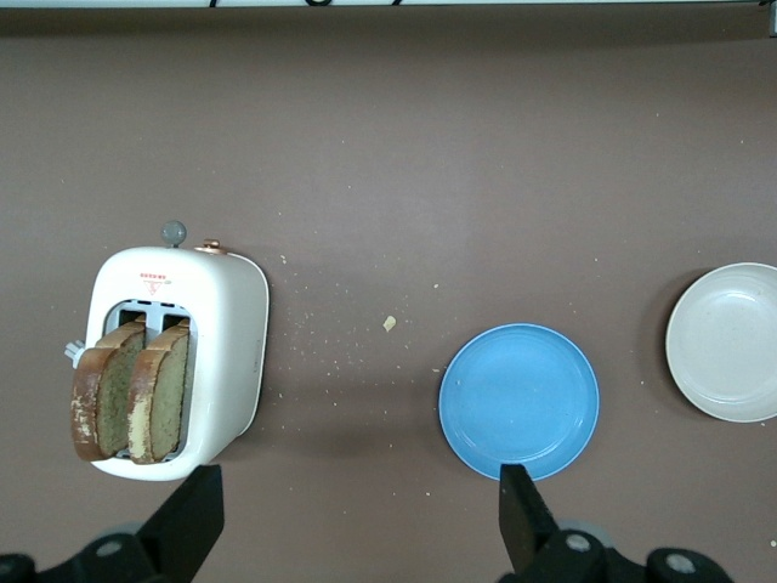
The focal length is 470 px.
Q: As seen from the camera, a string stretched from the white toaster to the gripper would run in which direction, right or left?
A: Right
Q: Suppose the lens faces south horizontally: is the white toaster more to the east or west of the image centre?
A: East
